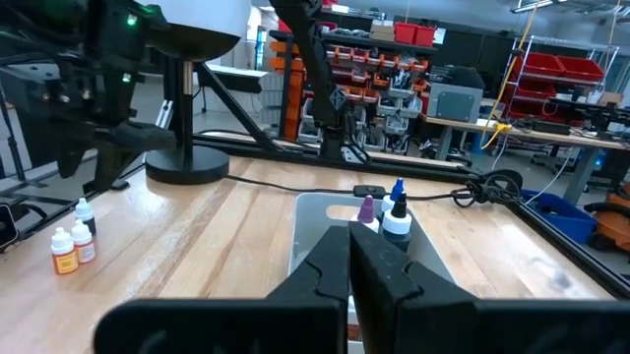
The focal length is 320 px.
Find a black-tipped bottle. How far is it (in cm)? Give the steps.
Position in the image: (397, 219)
Edges: (383, 221), (410, 221)
Size in the image = 410 − 383 = 27 px
Real size ≈ 2.7 cm
Distance from the camera = focal length × real size ÷ size in the image = 320 × 2.7 ÷ 27 = 32.0 cm
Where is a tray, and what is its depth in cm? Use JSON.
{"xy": [313, 221], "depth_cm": 39.8}
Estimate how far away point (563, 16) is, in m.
3.914
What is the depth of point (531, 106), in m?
3.505
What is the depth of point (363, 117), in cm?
225.1
